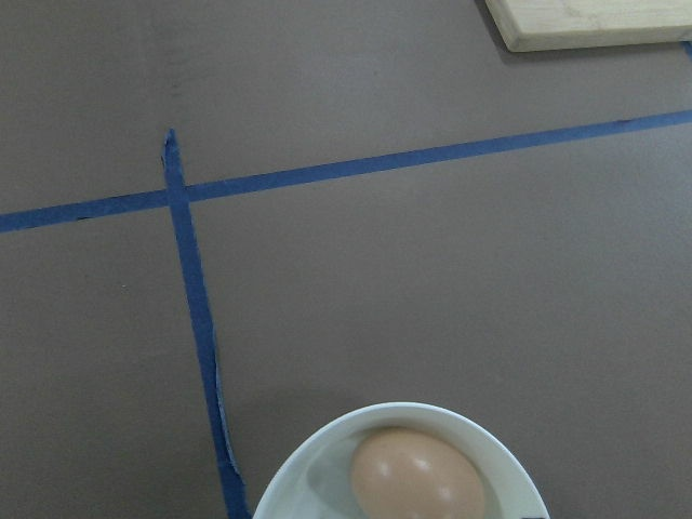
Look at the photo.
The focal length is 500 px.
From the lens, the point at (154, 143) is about 0.272 m away.
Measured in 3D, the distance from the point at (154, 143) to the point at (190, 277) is 0.080 m.
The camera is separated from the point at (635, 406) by 0.271 m.
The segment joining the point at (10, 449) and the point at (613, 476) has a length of 0.281 m.
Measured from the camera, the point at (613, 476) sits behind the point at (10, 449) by 0.046 m.
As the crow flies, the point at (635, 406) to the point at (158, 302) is 0.255 m.
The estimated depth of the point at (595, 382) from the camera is 0.271 m.
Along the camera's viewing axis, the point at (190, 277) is 0.250 m out.
